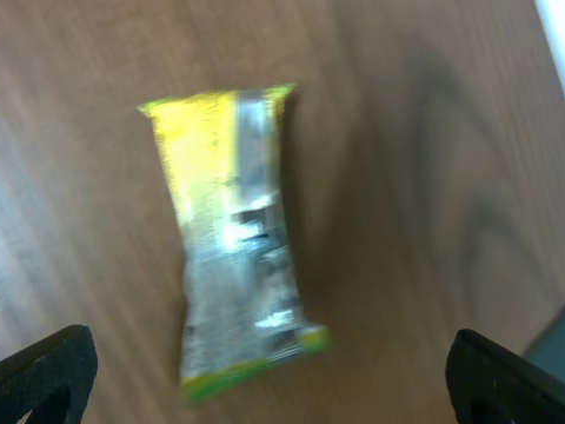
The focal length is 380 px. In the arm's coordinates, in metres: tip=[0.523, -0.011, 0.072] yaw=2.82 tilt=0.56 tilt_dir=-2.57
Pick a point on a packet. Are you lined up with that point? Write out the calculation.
Packet: at (248, 331)
Going straight down, the gripper lands at: (217, 299)
Gap right in the image ≈ 0.011 m
Gap up in the image ≈ -0.012 m
Image right, in the arm's axes = (cos(yaw), sin(yaw)) = (cos(2.82), sin(2.82)) = (-0.949, 0.316)
Image up, in the arm's axes = (-sin(yaw), cos(yaw)) = (-0.316, -0.949)
Move = gap right × image right + gap up × image up = 0.011 × (-0.949, 0.316) + (-0.012) × (-0.316, -0.949) = (-0.007, 0.015) m
Goal = tip + move = (0.523, -0.011) + (-0.007, 0.015) = (0.516, 0.004) m
Length of the move = √((-0.007)² + 0.015²) = 0.017 m
Lined up (within 0.02 m)? 0.017 < 0.02, so yes
